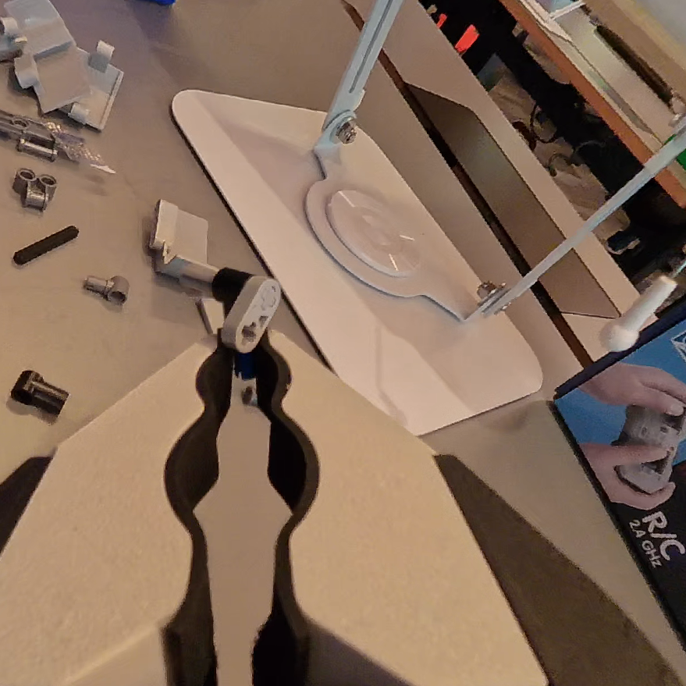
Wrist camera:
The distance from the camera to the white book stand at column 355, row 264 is 13.1 inches.
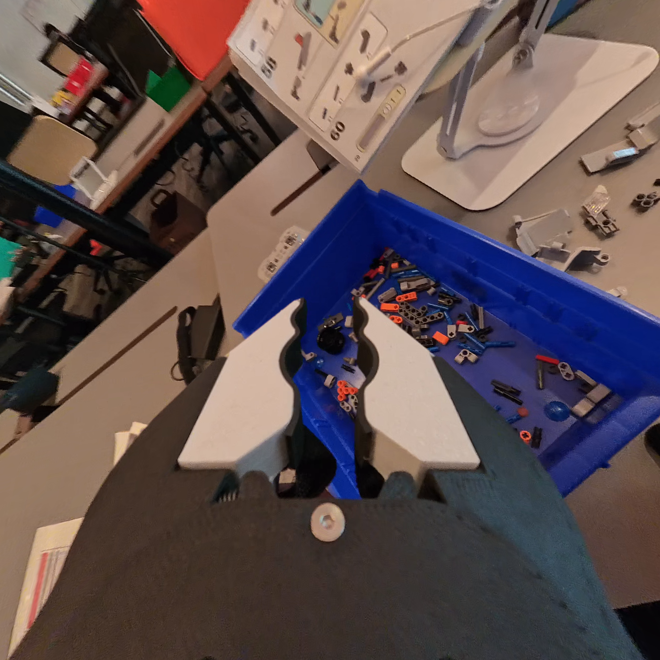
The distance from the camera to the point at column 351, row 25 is 7.3 inches.
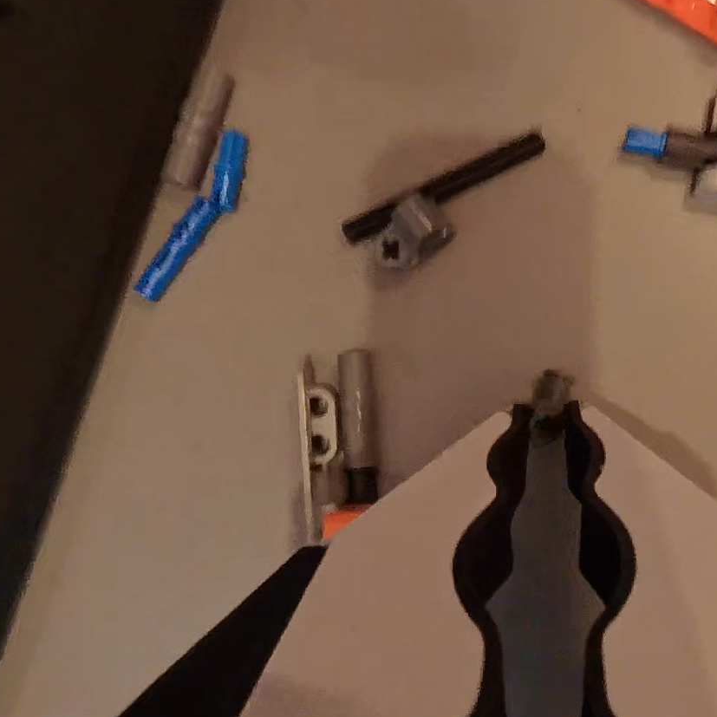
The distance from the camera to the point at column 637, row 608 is 2.9 inches.
